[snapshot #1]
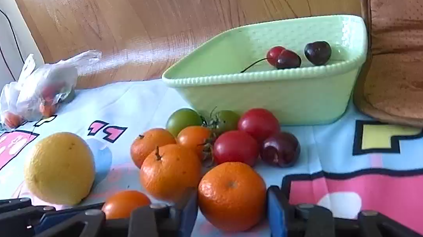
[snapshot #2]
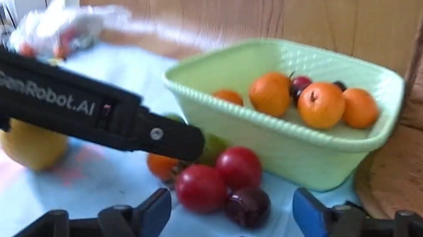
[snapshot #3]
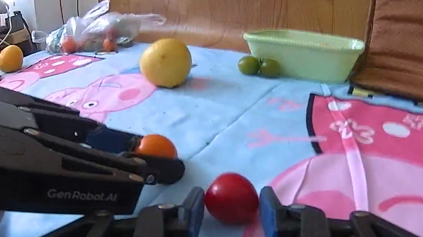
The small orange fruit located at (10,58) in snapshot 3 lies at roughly 49.0 cm from the camera.
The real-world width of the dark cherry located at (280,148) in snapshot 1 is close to 2.5 cm.
